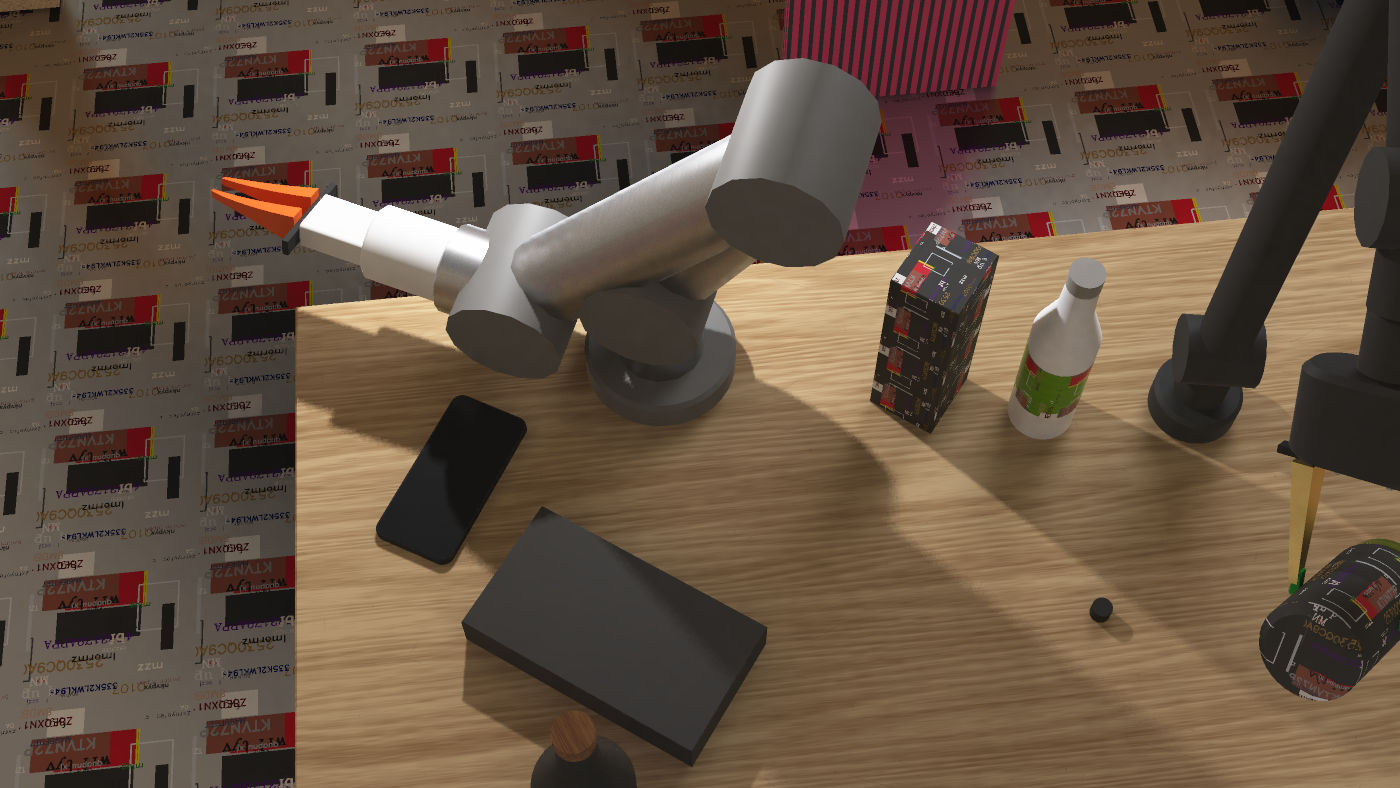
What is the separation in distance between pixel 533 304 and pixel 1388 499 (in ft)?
2.58

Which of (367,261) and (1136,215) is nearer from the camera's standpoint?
(367,261)

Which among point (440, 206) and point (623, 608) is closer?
point (623, 608)

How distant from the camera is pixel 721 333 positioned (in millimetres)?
1624

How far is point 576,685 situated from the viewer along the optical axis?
145.0 centimetres

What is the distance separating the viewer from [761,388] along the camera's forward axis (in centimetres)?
163.6

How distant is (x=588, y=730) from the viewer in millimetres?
1160

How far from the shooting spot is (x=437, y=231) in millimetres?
1555

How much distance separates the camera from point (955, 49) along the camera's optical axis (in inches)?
114.39

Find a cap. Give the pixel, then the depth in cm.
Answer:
(1101, 610), 151.1 cm

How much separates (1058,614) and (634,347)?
435mm

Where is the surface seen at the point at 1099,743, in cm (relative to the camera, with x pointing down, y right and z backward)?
(29.2, 33.4, -146.7)

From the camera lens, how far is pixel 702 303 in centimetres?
148.2

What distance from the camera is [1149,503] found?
5.172ft

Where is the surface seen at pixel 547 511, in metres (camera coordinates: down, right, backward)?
(0.102, -0.133, -1.529)

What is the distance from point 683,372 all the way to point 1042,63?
165.2 cm

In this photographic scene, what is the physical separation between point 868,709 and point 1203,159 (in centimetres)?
173.7

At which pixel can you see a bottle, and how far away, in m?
(1059,355), 1.486 m

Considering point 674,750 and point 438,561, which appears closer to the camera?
point 674,750
